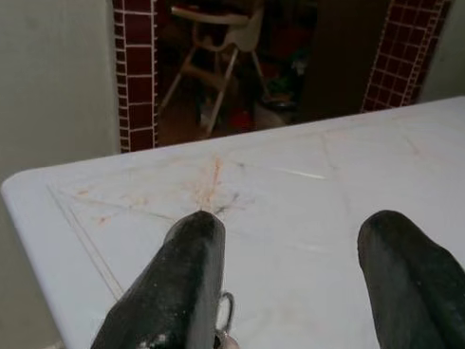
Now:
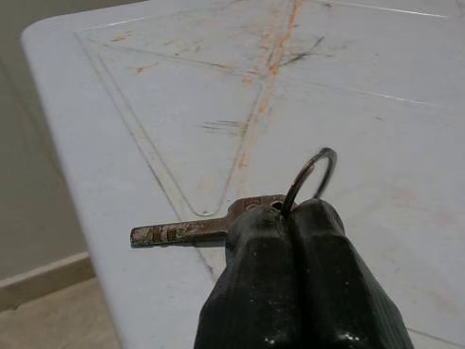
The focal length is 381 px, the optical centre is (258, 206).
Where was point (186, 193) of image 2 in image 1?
hidden
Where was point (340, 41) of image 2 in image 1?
[250, 196]
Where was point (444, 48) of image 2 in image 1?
[321, 203]
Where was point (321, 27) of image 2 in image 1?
[237, 185]
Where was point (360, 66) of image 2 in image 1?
[264, 218]
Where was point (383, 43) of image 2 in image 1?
[281, 198]
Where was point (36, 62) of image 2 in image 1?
[17, 211]
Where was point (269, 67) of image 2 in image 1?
hidden
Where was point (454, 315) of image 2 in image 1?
out of view
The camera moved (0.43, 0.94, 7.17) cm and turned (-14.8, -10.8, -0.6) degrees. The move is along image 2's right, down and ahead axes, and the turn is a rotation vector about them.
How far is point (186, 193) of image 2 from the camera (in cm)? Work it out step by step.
Same point in image 1: hidden, so can't triangulate
Estimated depth ≈ 12.6 cm
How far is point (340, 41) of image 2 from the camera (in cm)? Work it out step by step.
Same point in image 1: (250, 196)
Lens distortion: small
Without the rotation = (250, 196) rotated by (14.8, 10.8, 0.6) degrees = (325, 94)
Shift in y = 94 − 41 = 53 px
Pixels from centre = 94 − 206 = -112 px
Depth = (focal length × move down − pixels from centre × move ahead) ÷ shift = (381 × 0.94 − (-112) × 7.17) ÷ 53 = (358.14 − (-803.04)) ÷ 53 = 1161.18 ÷ 53 = 21.9 cm
